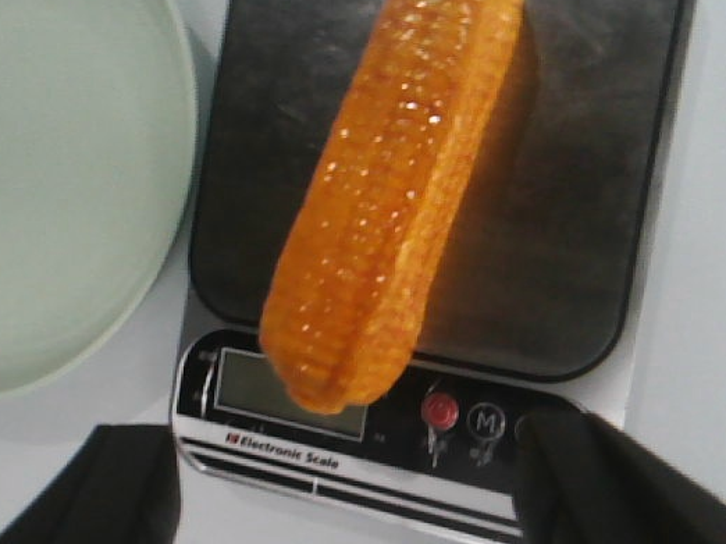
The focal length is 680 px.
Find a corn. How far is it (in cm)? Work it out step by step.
Position in the image: (342, 316)
Edges: (321, 154), (458, 204)
Size in pixels = √((458 - 321)² + (204 - 154)²) = 146 px
Real size ≈ 3.9 cm
Distance from the camera = focal length · real size / size in pixels = 680 · 3.9 / 146 = 18.2 cm
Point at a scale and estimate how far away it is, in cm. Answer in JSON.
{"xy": [531, 320], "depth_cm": 19.8}
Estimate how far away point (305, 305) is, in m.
0.17
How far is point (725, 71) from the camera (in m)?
0.22
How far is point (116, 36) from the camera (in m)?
0.27
